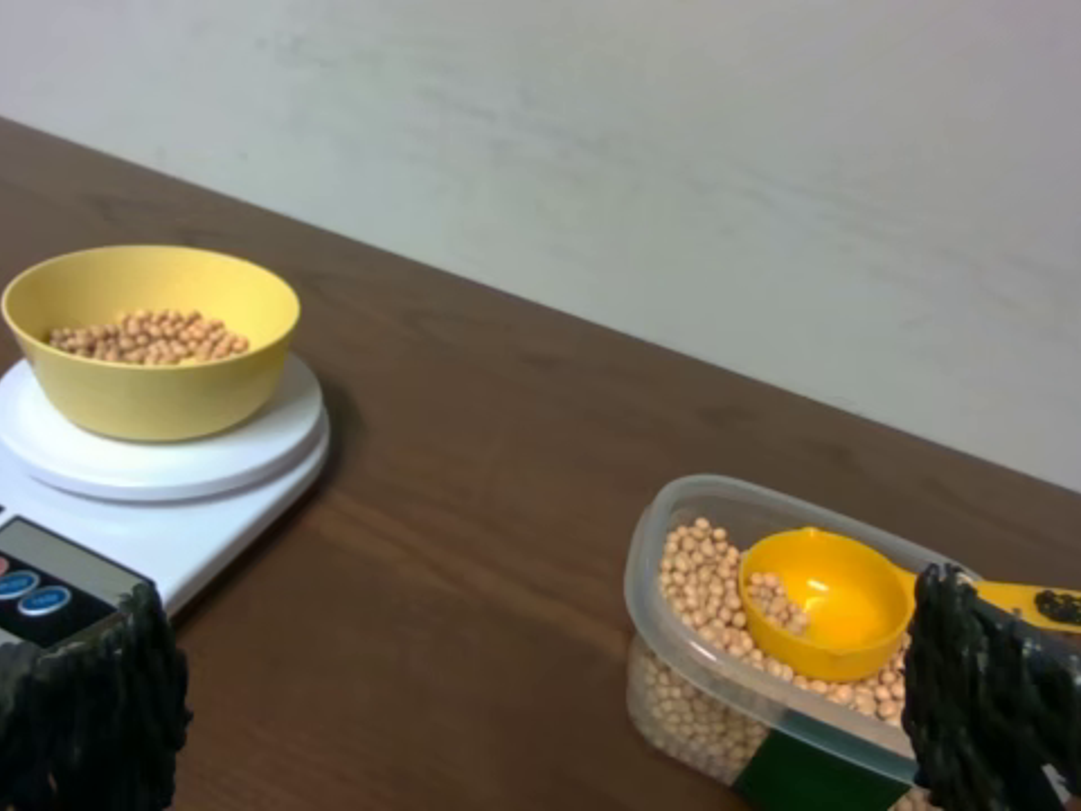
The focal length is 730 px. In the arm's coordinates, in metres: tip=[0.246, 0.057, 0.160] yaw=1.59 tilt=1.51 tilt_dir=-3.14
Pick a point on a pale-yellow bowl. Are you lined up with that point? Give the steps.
Pale-yellow bowl: pixel (149, 339)
Going straight down, the gripper lands: below the picture
Offset right in the picture ≈ -0.168 m
Offset up in the picture ≈ 0.258 m
Picture right, in the arm's axes = (cos(yaw), sin(yaw)) = (cos(1.59), sin(1.59)) = (-0.019, 1.000)
Picture up, in the arm's axes = (-sin(yaw), cos(yaw)) = (-1.000, -0.019)
Move = offset right * picture right + offset up * picture up = -0.168 * (-0.019, 1.000) + 0.258 * (-1.000, -0.019) = (-0.255, -0.173) m
Goal = tip + move = (0.246, 0.057) + (-0.255, -0.173) = (-0.009, -0.116) m
Distance to move = sqrt((-0.255)^2 + (-0.173)^2) = 0.308 m
Lined up (within 0.02 m)? 0.308 >= 0.02, so no
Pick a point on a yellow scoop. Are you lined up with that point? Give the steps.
Yellow scoop: pixel (841, 602)
Going straight down, the gripper lands: below the picture
Offset right in the picture ≈ 0.160 m
Offset up in the picture ≈ 0.168 m
Picture right, in the arm's axes = (cos(yaw), sin(yaw)) = (cos(1.59), sin(1.59)) = (-0.019, 1.000)
Picture up, in the arm's axes = (-sin(yaw), cos(yaw)) = (-1.000, -0.019)
Move = offset right * picture right + offset up * picture up = 0.160 * (-0.019, 1.000) + 0.168 * (-1.000, -0.019) = (-0.171, 0.157) m
Goal = tip + move = (0.246, 0.057) + (-0.171, 0.157) = (0.075, 0.214) m
Distance to move = sqrt((-0.171)^2 + 0.157^2) = 0.232 m
Lined up (within 0.02 m)? 0.232 >= 0.02, so no
